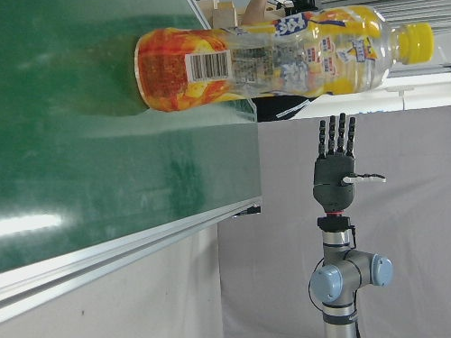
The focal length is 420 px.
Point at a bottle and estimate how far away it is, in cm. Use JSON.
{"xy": [336, 50], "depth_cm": 31.3}
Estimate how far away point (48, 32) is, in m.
0.205
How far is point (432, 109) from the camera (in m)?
1.475
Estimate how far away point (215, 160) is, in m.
0.615
